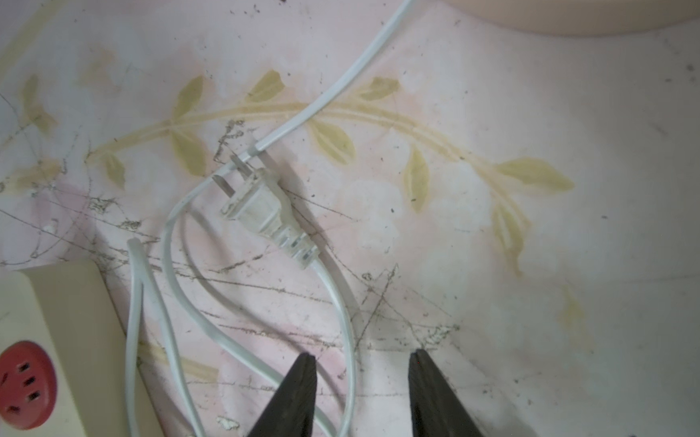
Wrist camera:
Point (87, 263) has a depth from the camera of 16cm.
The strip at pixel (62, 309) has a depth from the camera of 14cm.
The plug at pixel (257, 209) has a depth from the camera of 13cm.
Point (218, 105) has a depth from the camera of 14cm.
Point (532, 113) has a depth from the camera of 11cm.
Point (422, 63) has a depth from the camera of 12cm.
